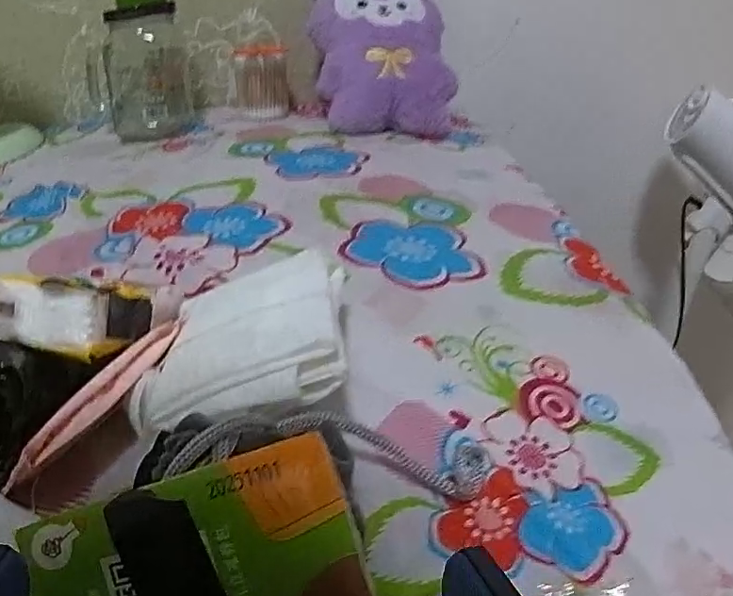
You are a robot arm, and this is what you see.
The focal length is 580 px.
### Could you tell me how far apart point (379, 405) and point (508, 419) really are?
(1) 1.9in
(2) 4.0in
(1) 1.9in

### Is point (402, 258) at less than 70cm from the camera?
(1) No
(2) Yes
(2) Yes

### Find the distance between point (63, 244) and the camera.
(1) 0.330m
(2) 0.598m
(1) 0.330m

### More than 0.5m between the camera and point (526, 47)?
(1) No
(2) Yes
(2) Yes

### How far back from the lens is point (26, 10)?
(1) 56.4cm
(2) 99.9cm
(1) 56.4cm

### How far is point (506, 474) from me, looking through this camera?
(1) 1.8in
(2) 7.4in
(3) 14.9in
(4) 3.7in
(2) 7.4in

